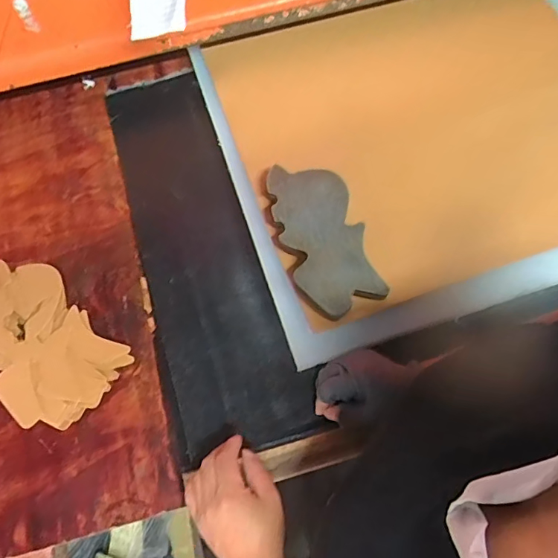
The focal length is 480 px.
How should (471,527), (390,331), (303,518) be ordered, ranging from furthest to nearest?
(303,518) → (390,331) → (471,527)

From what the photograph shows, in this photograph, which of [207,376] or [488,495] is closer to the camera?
[488,495]

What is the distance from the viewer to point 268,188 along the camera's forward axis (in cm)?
61.8

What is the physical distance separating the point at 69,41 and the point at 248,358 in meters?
0.498

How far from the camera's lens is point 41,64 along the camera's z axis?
0.671 m

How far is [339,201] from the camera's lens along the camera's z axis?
60.2cm

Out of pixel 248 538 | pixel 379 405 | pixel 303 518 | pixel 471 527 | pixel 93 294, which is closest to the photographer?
pixel 471 527

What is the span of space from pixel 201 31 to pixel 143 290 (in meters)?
0.380

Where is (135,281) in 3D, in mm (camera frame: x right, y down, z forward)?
(-189, 3, 630)

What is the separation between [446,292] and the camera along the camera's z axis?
1.871 ft

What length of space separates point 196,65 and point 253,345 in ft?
1.475

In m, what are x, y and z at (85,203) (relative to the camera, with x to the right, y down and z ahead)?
(-0.277, -0.108, 0.680)

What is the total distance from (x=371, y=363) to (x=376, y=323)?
57mm

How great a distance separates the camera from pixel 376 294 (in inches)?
21.57

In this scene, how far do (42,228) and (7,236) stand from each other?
0.051 metres

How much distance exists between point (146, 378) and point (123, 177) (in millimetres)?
297

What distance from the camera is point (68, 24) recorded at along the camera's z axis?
2.085 ft

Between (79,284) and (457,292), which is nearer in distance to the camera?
(457,292)

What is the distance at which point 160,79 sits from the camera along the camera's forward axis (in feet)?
2.523

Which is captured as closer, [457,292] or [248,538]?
[248,538]

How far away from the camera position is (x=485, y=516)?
0.801ft

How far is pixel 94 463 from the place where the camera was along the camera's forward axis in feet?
1.779

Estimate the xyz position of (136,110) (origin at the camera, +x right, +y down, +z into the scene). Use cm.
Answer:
(-21.9, -25.9, 73.2)
